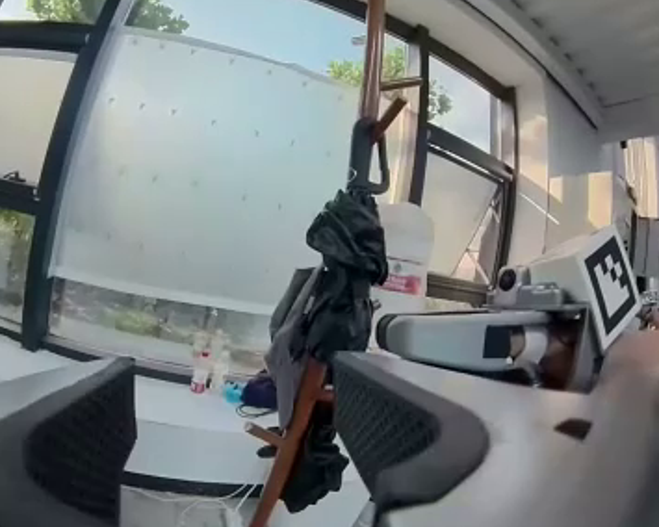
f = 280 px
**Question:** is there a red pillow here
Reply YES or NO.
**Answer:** NO.

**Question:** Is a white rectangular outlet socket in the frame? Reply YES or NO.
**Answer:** NO.

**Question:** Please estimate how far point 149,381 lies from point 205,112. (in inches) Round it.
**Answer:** 50

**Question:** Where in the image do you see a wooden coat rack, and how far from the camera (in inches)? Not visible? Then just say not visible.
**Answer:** 374,56, 16 inches

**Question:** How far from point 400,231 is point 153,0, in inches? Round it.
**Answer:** 63

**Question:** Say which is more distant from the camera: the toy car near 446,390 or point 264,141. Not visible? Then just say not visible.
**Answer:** not visible

